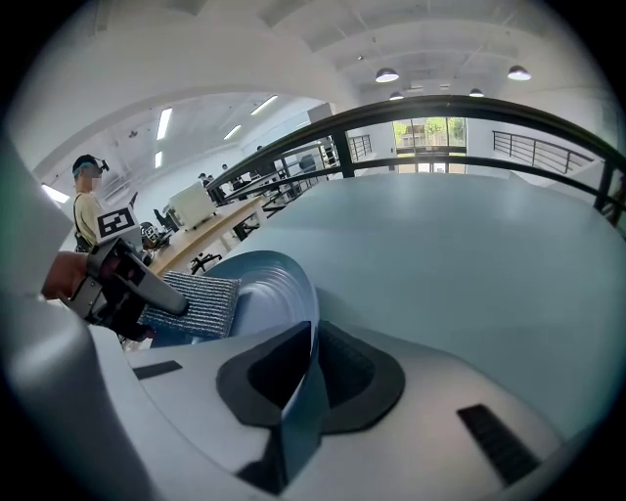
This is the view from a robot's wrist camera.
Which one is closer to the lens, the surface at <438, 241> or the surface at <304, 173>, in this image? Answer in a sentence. Of the surface at <438, 241> and the surface at <304, 173>, the shallower in depth is the surface at <438, 241>.
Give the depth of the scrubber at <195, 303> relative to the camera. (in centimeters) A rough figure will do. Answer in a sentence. Measured from the camera, the scrubber at <195, 303> is 15 cm away.
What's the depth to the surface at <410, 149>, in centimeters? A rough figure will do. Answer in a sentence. The surface at <410, 149> has a depth from the camera of 426 cm.
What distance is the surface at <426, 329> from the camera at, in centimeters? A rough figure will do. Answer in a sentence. In this image, the depth of the surface at <426, 329> is roughly 10 cm.
